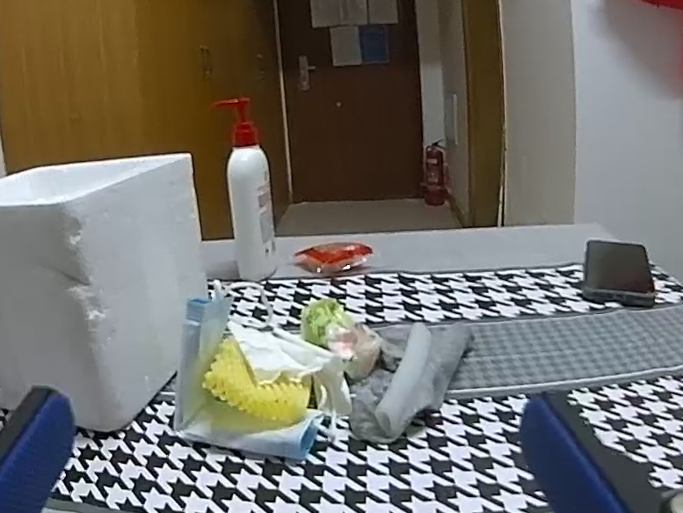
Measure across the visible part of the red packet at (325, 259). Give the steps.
Actual span ~ 9.2 cm
Edge pixels: (293, 260), (369, 258)
Span in the image = sqrt((369 - 293)**2 + (260 - 258)**2) = 76 px
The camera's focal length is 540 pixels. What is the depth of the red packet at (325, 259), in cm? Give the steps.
Depth = focal length * actual span / span in the image = 540 * 9.2 / 76 = 65.4 cm
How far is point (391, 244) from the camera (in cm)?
68.1
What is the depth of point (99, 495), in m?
0.27
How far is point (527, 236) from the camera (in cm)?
66.6
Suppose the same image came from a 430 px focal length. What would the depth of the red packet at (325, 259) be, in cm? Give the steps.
Depth = focal length * actual span / span in the image = 430 * 9.2 / 76 = 52.1 cm
